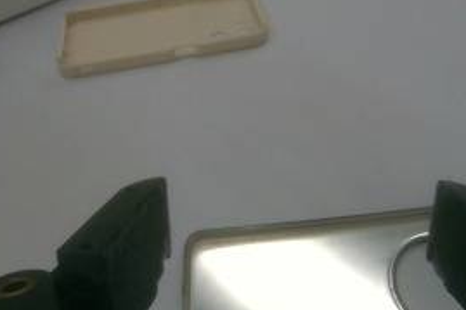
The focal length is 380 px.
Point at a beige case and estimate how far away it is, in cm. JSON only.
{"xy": [144, 32], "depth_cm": 31.8}
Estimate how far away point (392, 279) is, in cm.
19.2
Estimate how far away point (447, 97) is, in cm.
27.0
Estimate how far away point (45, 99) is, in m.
0.274
